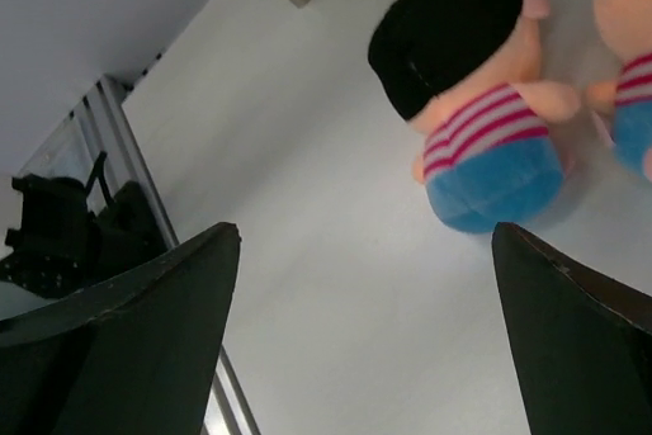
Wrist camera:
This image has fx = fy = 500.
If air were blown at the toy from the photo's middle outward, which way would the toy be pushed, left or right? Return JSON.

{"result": "right"}

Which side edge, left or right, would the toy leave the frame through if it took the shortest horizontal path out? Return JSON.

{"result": "right"}

